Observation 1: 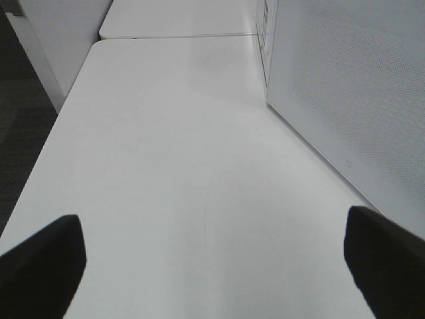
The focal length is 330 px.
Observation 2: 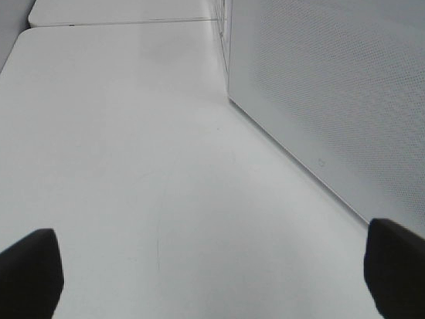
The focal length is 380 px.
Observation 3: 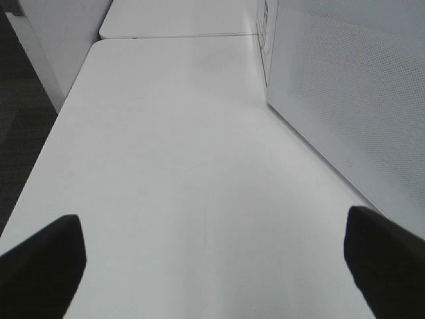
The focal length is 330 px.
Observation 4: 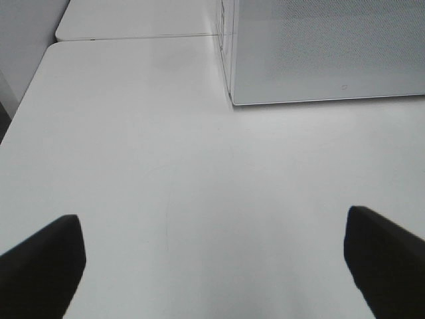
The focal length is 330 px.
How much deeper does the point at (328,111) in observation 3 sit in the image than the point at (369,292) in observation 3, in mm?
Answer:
297 millimetres
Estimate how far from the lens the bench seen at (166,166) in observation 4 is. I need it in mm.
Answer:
449 millimetres
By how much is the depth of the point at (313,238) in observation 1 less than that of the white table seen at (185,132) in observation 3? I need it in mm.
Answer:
125 millimetres
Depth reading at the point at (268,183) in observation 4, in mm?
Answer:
427 millimetres
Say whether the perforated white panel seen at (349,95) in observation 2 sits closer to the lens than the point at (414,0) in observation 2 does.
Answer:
No
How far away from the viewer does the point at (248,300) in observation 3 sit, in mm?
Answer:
334 millimetres
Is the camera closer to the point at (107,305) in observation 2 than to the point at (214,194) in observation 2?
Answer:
Yes
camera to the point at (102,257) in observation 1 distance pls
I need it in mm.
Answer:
374 millimetres
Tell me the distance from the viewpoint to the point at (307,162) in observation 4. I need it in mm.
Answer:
449 millimetres
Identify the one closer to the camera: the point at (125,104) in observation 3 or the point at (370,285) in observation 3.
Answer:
The point at (370,285) in observation 3
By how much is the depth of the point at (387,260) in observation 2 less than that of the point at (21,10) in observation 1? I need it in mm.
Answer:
343 millimetres
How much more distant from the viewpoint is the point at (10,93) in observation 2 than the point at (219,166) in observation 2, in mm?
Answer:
92 millimetres
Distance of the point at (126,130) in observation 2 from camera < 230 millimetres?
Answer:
No
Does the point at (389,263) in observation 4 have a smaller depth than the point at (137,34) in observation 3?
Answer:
Yes
